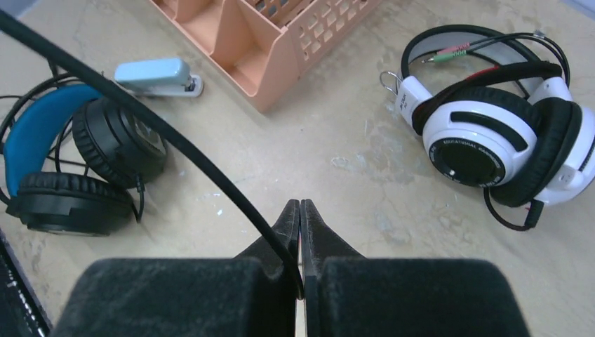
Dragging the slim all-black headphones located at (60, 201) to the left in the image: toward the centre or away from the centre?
away from the centre

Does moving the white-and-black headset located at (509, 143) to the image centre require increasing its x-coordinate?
no

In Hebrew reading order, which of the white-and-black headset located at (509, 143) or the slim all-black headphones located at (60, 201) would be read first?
the white-and-black headset

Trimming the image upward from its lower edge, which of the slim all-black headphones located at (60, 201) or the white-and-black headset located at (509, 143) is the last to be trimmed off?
the white-and-black headset

